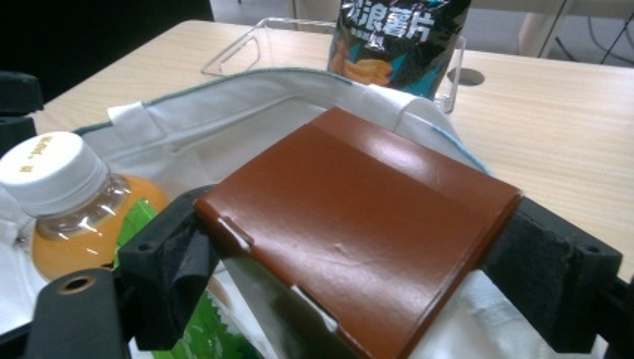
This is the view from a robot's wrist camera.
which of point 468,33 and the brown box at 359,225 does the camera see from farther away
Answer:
I'd go with point 468,33.
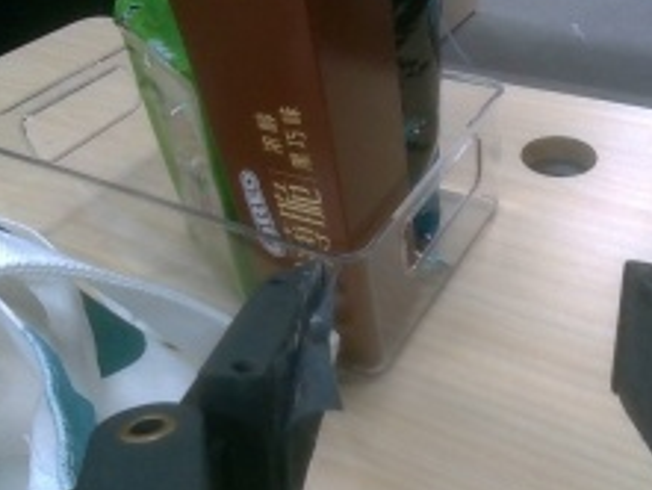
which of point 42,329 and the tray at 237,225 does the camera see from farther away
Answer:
I'd go with the tray at 237,225.
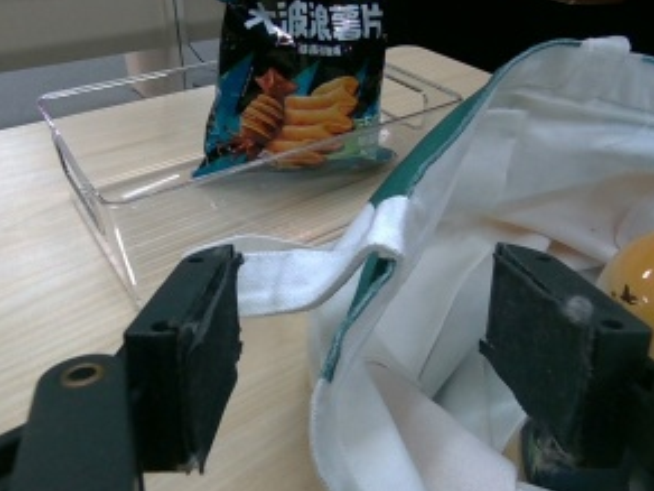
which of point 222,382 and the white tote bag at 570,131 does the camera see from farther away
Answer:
I'd go with the white tote bag at 570,131.
